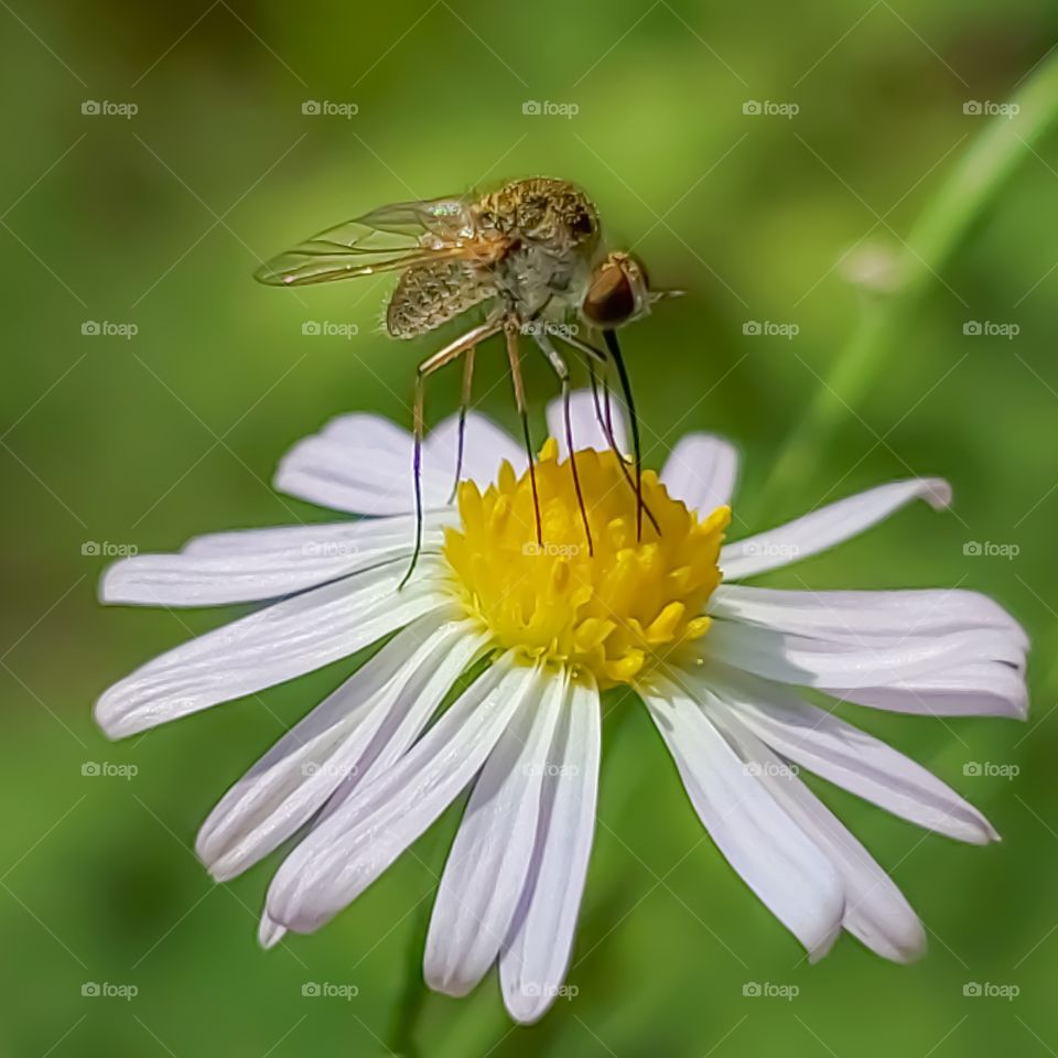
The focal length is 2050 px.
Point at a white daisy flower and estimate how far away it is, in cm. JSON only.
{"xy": [559, 684], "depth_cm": 4.3}
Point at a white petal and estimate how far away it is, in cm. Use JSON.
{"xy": [268, 649], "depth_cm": 4.4}
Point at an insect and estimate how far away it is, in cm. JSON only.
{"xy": [504, 279], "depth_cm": 4.5}
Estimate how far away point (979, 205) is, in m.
0.05
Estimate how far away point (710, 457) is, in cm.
5.3
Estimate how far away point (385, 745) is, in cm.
4.2
